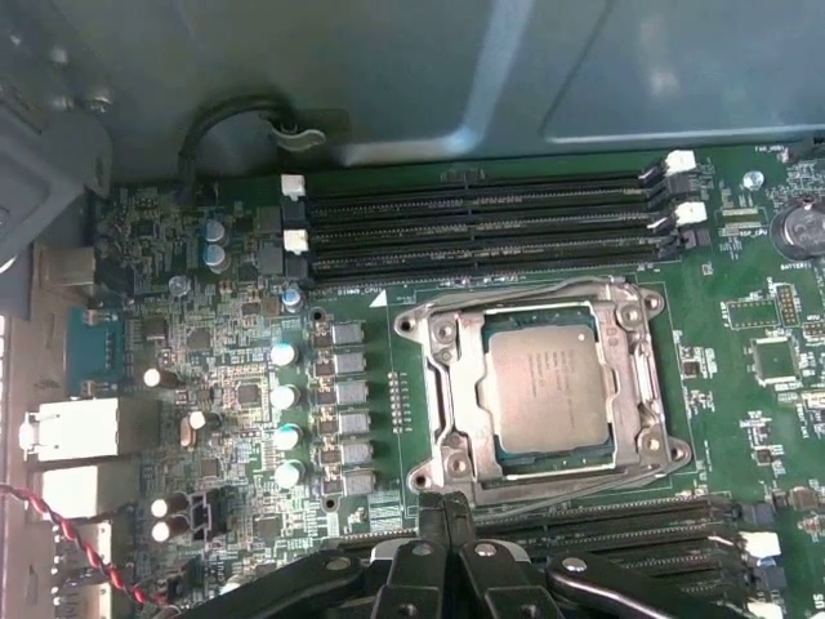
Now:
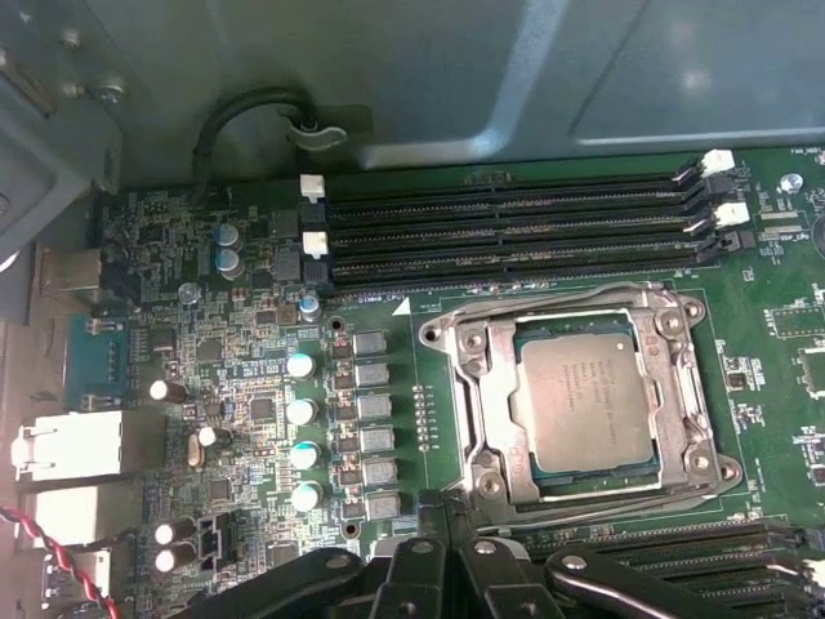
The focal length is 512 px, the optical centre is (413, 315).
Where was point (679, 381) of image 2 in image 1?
[636, 369]
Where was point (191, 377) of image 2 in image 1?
[182, 364]
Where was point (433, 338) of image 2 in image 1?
[408, 328]
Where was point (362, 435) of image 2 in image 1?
[341, 418]
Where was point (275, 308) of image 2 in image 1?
[259, 300]
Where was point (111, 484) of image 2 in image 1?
[110, 463]
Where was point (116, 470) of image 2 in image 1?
[114, 451]
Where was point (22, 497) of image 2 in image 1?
[30, 475]
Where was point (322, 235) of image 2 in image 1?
[302, 233]
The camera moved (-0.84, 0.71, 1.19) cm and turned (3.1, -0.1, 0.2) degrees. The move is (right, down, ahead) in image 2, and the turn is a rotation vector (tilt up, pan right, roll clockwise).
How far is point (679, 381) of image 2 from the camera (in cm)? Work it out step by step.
Match in image 1: (636, 369)
Lens distortion: small
Corrected for the turn = (636, 369) rotated by (-3.1, 0.1, -0.2) degrees = (639, 396)
Shift in x = 639 − 679 = -40 px
Pixels from centre = 639 − 413 = 226 px
Depth = (focal length × move right − pixels from centre × move ahead) / shift = (512 × (-0.84) − 226 × 1.19) / (-40) = (-430.08 − 268.94) / (-40) = -699.02 / (-40) = 17.5 cm
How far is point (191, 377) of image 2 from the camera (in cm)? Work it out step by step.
Match in image 1: (182, 364)
Lens distortion: small
Corrected for the turn = (182, 364) rotated by (-3.1, 0.1, -0.2) degrees = (182, 393)
Shift in y = 393 − 377 = 16 px
Pixels from centre = 393 − 315 = 78 px
Depth = (focal length × move down − pixels from centre × move ahead) / shift = (512 × 0.71 − 78 × 1.19) / 16 = (363.52 − 92.82) / 16 = 270.7 / 16 = 16.9 cm
